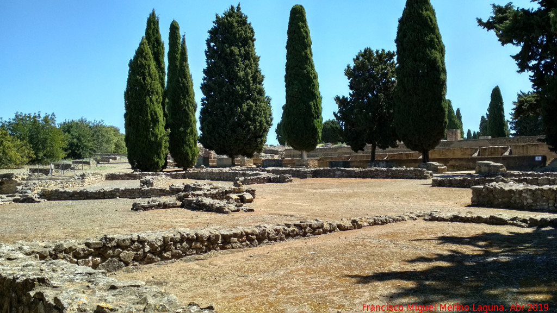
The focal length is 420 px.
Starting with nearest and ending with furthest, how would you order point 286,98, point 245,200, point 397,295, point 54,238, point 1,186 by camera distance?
1. point 397,295
2. point 54,238
3. point 245,200
4. point 1,186
5. point 286,98

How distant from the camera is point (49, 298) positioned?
3619 millimetres

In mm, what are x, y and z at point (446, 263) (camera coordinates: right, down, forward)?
(2410, 1543, 6086)

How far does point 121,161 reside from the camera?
58.4 meters

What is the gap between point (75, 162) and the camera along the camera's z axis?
40.3 meters

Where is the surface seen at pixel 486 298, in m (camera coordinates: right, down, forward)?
(2.23, 1.52, 4.54)

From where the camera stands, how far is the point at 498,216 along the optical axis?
375 inches

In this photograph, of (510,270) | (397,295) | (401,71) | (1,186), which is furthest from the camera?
(401,71)

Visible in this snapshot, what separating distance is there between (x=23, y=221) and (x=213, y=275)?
7386 millimetres

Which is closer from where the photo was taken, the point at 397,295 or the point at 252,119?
the point at 397,295

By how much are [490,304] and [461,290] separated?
48 centimetres

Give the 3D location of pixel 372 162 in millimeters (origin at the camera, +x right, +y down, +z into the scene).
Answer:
(6721, 409, 30359)

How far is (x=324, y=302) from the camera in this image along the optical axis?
465 cm

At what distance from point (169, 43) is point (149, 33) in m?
3.32

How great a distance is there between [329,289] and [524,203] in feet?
29.3

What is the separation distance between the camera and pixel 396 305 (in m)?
4.46

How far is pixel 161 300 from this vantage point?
11.5ft

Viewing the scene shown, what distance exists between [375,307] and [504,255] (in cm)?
319

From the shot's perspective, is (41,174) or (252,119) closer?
(41,174)

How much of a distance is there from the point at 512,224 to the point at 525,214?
73.5 inches

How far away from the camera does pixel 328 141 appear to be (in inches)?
2692

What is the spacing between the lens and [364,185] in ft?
68.4
